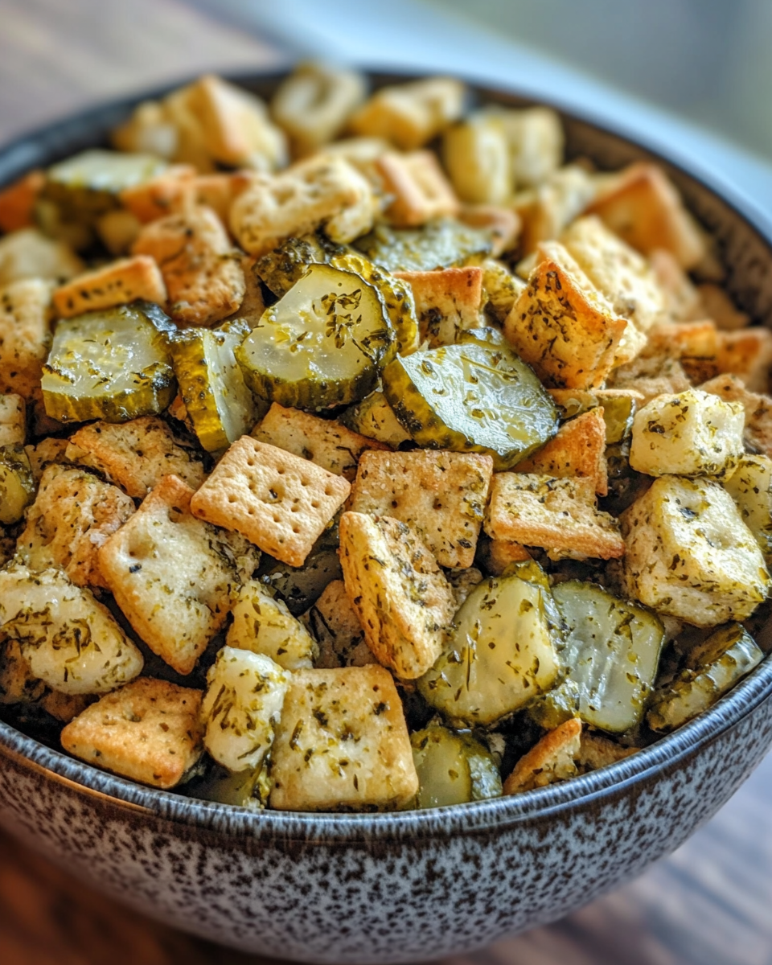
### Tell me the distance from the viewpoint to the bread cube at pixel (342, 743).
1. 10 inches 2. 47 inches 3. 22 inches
1

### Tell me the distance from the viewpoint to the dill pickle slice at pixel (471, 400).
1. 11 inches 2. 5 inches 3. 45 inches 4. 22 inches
1

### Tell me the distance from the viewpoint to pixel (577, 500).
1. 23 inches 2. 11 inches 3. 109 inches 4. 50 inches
2

